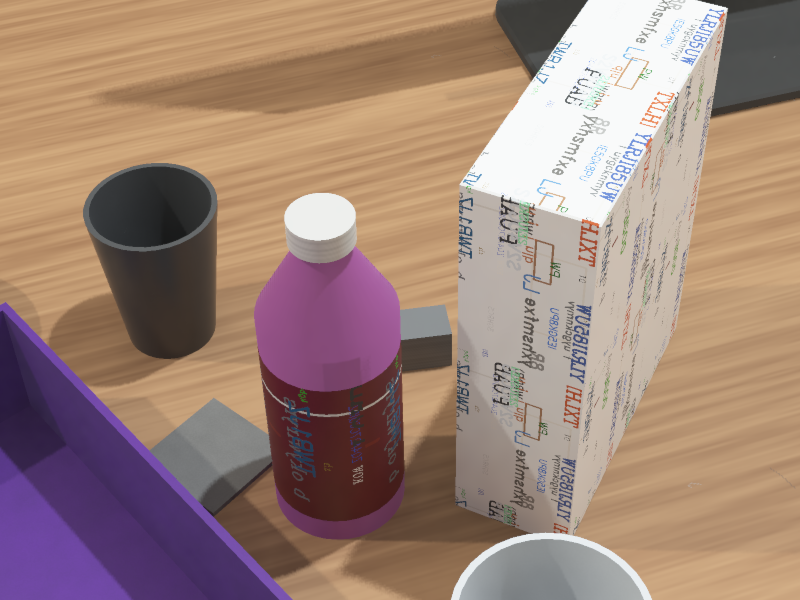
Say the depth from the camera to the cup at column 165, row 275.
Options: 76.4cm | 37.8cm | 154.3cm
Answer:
76.4cm
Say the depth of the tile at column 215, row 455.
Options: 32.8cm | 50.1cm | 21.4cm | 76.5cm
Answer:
76.5cm
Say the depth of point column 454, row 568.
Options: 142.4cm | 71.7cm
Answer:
71.7cm
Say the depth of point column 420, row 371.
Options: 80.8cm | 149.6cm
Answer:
80.8cm
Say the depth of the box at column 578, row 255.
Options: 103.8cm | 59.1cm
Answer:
59.1cm
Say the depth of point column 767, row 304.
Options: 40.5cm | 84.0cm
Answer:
84.0cm
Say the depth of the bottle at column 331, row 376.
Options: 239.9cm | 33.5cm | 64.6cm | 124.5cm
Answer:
64.6cm
